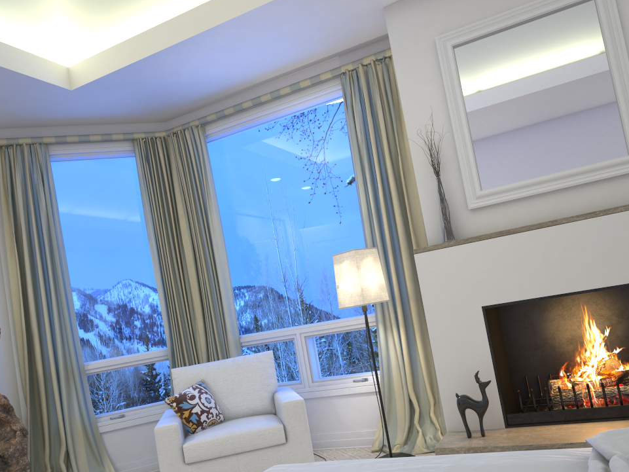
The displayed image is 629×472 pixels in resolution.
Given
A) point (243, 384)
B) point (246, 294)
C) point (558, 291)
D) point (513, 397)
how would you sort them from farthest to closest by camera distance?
point (246, 294)
point (243, 384)
point (513, 397)
point (558, 291)

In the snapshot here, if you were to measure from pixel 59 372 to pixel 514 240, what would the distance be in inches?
116

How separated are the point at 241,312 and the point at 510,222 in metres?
2.03

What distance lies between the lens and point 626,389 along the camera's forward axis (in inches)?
108

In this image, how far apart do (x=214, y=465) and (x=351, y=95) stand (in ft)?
7.67

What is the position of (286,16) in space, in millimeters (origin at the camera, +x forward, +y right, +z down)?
(3220, -153, -1190)

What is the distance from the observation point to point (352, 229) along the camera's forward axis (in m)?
3.83

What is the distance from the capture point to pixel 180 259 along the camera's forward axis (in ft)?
14.0

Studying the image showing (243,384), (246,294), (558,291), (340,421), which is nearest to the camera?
(558,291)

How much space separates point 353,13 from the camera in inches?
131

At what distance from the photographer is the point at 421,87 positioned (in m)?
3.19

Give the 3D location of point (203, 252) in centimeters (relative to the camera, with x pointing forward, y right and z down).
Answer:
(418, -80, 12)

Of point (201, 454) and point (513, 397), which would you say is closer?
point (201, 454)

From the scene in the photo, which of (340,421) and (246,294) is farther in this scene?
(246,294)

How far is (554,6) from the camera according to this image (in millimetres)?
2894

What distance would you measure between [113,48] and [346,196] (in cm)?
168

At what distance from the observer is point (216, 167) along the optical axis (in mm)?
4305

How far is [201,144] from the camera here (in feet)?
13.8

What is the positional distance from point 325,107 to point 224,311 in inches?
61.5

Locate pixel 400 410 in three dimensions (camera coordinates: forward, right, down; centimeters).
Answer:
(346, 52, 105)

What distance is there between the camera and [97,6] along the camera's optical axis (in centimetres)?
343

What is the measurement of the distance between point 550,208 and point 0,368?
3.42 meters

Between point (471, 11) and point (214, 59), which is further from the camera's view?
point (214, 59)
